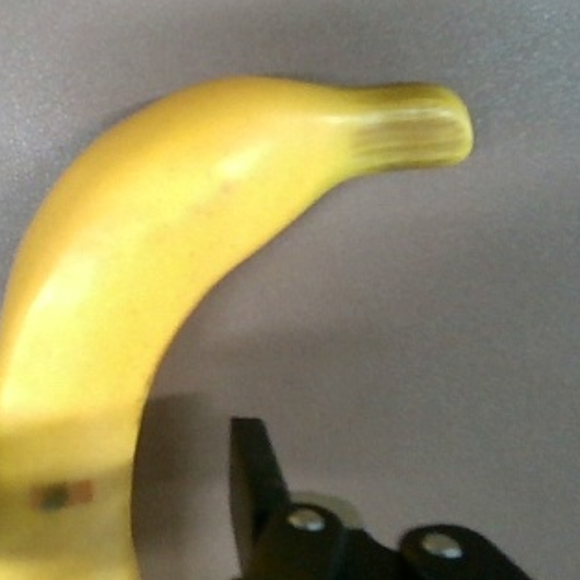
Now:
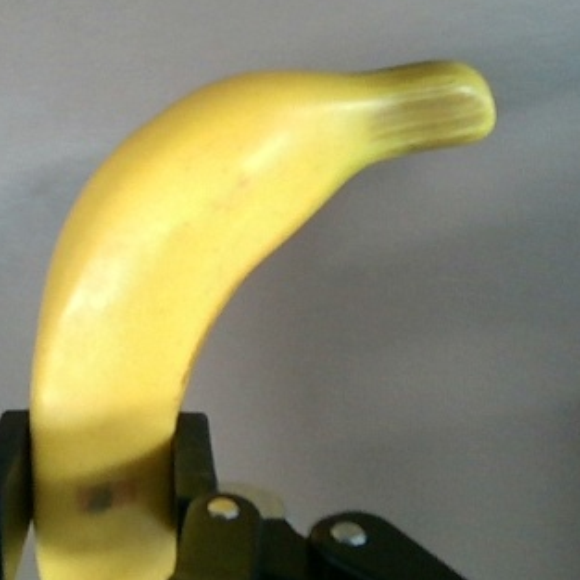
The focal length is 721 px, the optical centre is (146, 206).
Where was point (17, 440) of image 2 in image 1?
on the gripper
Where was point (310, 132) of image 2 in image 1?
moved
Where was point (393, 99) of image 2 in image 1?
moved
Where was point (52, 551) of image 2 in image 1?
moved
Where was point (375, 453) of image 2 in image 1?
out of view
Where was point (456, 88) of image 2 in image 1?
moved
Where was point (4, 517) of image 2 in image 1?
on the gripper
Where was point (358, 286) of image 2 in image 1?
out of view
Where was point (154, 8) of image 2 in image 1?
out of view
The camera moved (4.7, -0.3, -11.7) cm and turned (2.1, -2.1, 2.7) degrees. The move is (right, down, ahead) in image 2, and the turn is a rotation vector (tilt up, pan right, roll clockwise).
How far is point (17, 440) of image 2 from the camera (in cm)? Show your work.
Same point in image 1: it moves with the camera, so can't triangulate
Estimated depth ~ 14.7 cm
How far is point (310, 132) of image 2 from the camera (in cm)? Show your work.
Same point in image 1: it moved, so can't triangulate
Estimated depth ~ 14.2 cm
